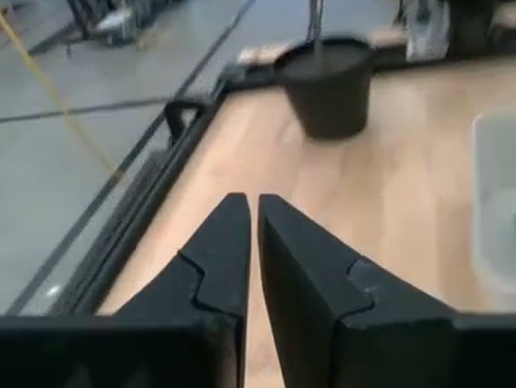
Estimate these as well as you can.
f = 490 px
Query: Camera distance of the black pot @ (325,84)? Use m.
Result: 0.531 m
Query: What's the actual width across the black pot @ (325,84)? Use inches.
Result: 3.7 in
